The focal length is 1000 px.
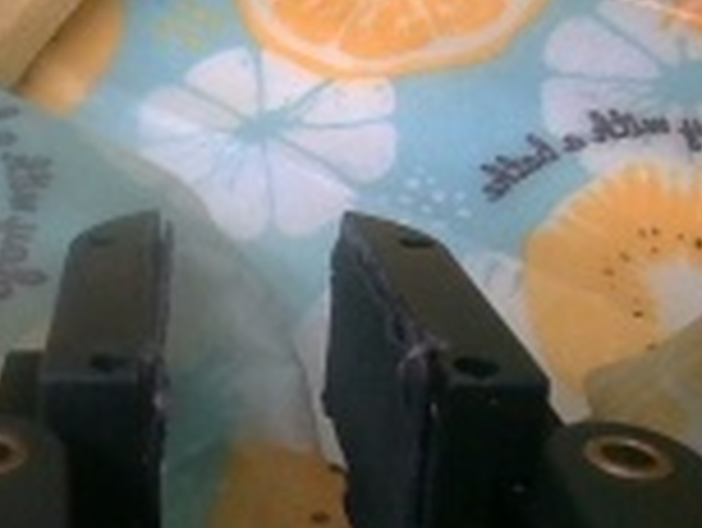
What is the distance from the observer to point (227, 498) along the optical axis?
10.0 cm

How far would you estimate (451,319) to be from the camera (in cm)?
8.6

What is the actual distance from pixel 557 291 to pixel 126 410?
0.270ft

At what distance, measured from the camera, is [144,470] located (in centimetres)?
7.5

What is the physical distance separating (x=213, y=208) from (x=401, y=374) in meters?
0.073

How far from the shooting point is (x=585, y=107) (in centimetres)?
16.0

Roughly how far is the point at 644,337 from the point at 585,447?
65 millimetres

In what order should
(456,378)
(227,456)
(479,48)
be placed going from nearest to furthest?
(456,378), (227,456), (479,48)

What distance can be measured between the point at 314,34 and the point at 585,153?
0.047m

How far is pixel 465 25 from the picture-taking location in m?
0.169

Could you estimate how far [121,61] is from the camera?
0.166 metres

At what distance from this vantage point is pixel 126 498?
0.075m

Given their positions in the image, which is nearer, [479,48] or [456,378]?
[456,378]

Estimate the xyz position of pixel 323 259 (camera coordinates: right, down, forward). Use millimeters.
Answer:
(-5, -1, 144)

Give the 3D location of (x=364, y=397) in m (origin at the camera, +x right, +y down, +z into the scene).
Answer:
(0.001, 0.012, 0.095)

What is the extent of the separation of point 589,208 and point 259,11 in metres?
0.064

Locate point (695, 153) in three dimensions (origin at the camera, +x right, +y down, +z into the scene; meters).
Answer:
(0.048, -0.016, 0.156)

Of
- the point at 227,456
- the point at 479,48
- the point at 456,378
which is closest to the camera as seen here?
the point at 456,378

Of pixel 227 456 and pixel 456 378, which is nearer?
pixel 456 378

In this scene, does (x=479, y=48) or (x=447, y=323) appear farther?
(x=479, y=48)

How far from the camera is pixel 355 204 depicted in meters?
0.151

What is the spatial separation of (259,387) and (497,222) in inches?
2.03

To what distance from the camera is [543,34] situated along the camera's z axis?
0.551 ft
